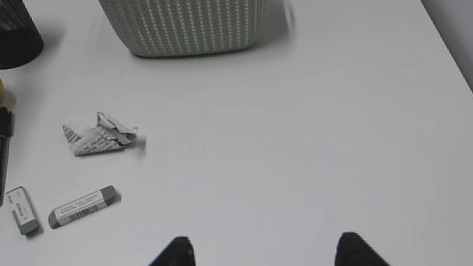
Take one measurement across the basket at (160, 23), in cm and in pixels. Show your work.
True span ~ 17.5 cm
Opposite edges: (111, 23), (261, 23)
Span in pixels = 261 - 111 = 150 px
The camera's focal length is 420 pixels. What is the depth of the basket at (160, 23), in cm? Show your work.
Distance from the camera = focal length * true span / span in pixels = 420 * 17.5 / 150 = 49.0 cm
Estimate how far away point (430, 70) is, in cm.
50.7
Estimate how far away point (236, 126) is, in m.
0.460
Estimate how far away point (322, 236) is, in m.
0.376
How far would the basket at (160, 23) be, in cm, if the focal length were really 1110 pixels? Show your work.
Distance from the camera = focal length * true span / span in pixels = 1110 * 17.5 / 150 = 129.5 cm
